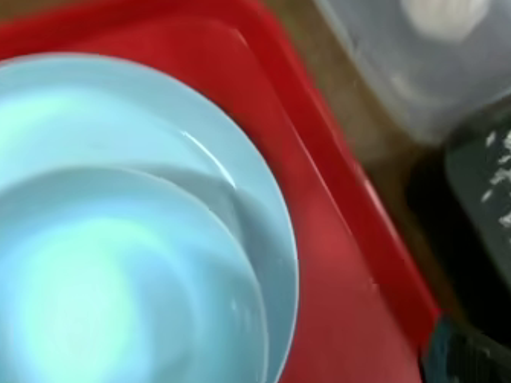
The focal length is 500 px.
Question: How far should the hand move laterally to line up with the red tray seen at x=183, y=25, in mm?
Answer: Probably 13 mm left.

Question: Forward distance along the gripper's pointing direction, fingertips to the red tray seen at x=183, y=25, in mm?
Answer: Approx. 195 mm.

